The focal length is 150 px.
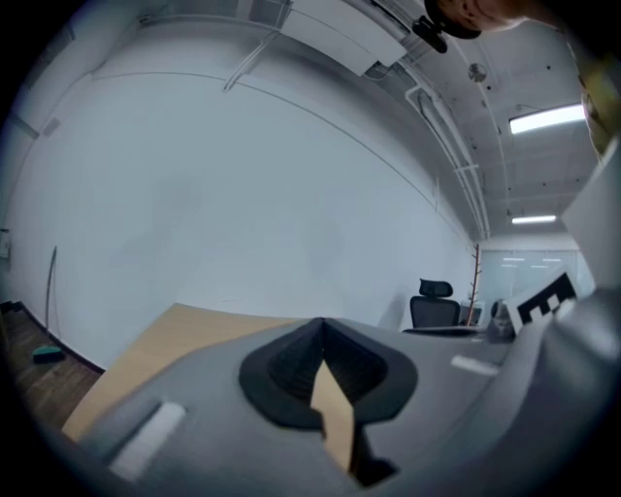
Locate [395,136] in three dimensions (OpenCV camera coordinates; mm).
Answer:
(904, -1247, 1284)

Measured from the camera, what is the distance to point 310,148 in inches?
32.44

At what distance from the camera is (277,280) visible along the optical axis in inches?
29.37

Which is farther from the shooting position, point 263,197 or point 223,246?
point 263,197

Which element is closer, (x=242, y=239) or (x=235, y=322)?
(x=235, y=322)

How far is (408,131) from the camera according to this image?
1.46 m

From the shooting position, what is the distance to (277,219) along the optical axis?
2.449ft

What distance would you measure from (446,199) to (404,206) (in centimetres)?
162.2

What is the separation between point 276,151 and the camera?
730mm

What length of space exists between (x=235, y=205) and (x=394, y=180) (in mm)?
1342

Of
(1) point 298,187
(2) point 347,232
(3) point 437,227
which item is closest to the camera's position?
(1) point 298,187

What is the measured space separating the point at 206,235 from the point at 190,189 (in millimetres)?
238

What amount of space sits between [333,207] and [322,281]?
1.520 feet

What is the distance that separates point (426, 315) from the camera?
0.94 metres

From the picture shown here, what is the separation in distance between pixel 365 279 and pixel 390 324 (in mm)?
640

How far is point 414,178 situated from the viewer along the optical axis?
1.42 m

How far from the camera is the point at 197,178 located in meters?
0.56

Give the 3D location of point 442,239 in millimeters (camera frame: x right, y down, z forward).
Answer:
(1946, -124, 1805)

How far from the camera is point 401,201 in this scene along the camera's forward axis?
125.1 cm

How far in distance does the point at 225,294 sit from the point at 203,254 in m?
0.22

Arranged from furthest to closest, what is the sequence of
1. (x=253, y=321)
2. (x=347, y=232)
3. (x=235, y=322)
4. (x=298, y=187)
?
(x=347, y=232)
(x=298, y=187)
(x=253, y=321)
(x=235, y=322)

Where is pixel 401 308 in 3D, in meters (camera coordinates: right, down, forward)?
(0.862, 0.607, 1.276)
